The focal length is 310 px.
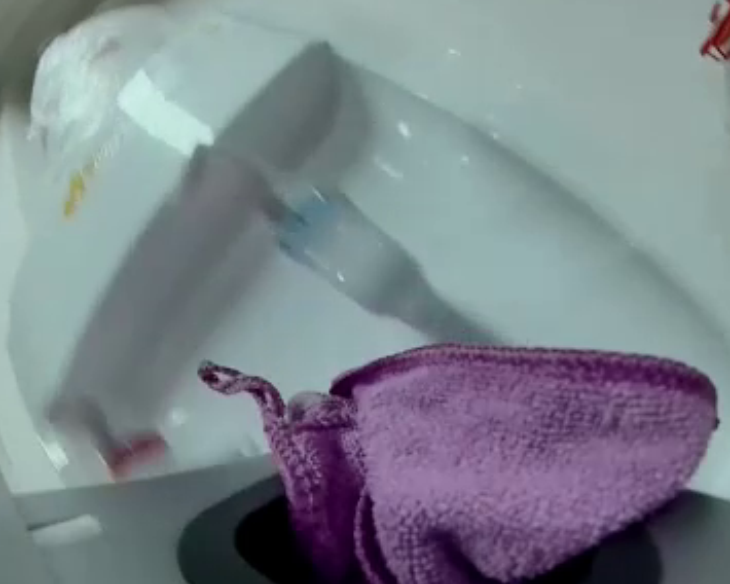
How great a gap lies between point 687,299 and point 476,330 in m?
0.081

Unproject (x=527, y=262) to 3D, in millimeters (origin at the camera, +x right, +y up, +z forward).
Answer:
(55, 10, 96)

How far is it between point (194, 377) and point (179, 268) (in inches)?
1.85

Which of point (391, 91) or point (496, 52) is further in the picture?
point (391, 91)

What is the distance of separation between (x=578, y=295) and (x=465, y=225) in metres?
0.047

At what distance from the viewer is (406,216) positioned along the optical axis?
110 millimetres

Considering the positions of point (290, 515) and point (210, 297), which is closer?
point (290, 515)

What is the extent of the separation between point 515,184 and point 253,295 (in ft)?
0.357

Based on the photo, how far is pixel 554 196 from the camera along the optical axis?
0.093m

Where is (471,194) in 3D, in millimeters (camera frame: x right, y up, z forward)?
(38, 36, 104)

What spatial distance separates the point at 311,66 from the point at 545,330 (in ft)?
0.455

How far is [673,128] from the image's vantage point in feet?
0.193

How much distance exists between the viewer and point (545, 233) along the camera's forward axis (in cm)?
9.4

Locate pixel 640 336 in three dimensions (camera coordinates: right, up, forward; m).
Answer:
(0.094, -0.016, 0.080)

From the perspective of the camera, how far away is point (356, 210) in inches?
4.56

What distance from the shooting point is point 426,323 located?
0.106 metres

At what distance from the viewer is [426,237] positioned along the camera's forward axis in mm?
107

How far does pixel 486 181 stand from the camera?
0.335 ft

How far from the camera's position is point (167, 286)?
0.130 m

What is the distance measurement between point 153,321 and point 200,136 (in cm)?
8.2

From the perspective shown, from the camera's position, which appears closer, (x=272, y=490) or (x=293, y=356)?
(x=272, y=490)
